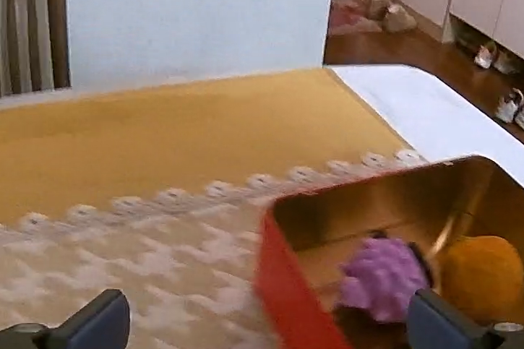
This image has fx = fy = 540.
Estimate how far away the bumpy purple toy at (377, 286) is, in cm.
31.1
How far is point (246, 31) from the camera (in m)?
1.327
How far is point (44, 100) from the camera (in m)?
0.498
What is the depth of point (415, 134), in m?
0.514
